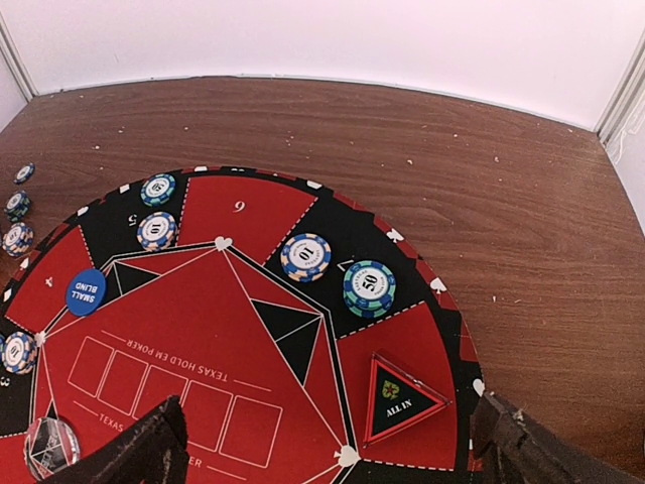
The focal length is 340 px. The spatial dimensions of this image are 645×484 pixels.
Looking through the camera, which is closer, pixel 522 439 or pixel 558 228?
pixel 522 439

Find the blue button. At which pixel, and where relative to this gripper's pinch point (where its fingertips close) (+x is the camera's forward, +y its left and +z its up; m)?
(86, 291), offset (0.169, 0.226, 0.006)

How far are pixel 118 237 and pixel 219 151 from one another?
14.9 centimetres

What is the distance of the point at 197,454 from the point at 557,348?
298 millimetres

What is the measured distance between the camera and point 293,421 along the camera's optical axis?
212mm

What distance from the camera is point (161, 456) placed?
0.249 ft

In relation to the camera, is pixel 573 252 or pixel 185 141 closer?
pixel 573 252

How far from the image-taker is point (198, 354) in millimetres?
238

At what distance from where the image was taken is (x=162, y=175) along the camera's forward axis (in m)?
0.337

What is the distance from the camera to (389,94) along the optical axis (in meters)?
0.442

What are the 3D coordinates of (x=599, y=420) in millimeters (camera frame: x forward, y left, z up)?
(197, -230, -154)

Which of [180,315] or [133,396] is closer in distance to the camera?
[133,396]

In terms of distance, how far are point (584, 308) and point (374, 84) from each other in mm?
394

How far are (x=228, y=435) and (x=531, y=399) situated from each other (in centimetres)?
23.0

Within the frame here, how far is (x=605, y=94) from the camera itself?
0.395 m

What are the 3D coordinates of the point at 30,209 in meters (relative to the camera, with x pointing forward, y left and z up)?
(0.329, 0.387, 0.039)

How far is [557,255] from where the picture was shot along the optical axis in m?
0.292

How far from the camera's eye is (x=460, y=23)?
0.381 metres
